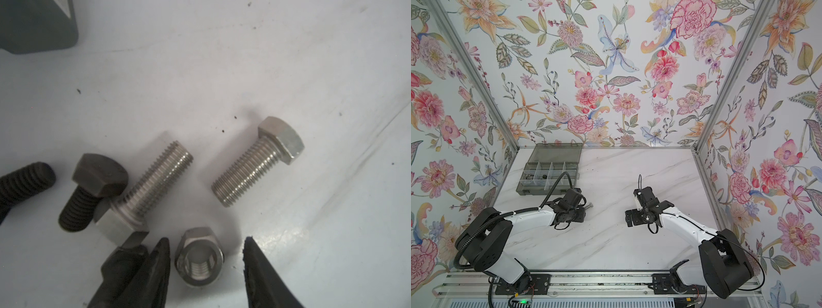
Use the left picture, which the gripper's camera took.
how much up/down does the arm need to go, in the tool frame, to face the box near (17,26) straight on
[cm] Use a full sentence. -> In the gripper's frame, the box near (17,26) sits relative to its pointing line, up or down, at 9.8 cm up.
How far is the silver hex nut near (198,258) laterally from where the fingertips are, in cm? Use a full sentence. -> Measured sideways from the fingers, the position of the silver hex nut near (198,258) is 0.4 cm left.
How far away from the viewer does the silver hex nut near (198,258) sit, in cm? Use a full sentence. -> Measured from the camera, the silver hex nut near (198,258) is 9.5 cm away.
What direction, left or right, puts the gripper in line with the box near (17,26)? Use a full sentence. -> The box near (17,26) lies to the gripper's left.
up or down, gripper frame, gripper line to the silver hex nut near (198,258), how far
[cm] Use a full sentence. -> Seen from the wrist camera, the silver hex nut near (198,258) sits off the gripper axis vertically, at 0.4 cm down.
